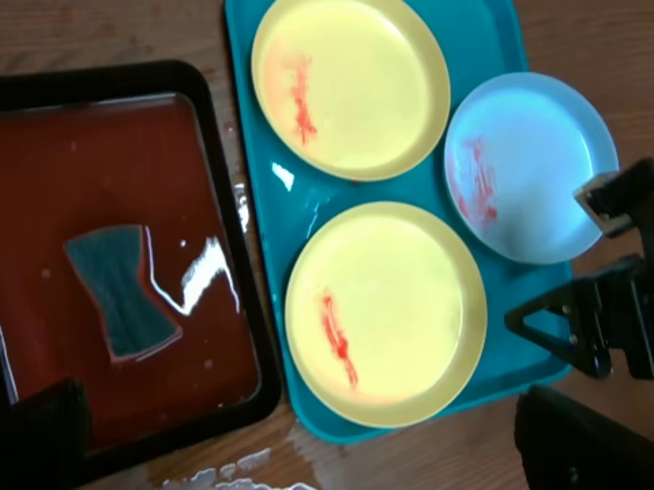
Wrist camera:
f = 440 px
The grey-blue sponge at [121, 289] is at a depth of 30 centimeters.
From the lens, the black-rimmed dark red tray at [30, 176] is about 31 centimeters away.
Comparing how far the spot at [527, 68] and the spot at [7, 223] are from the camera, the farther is the spot at [527, 68].
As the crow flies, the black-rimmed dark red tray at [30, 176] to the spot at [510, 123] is 43 centimeters.
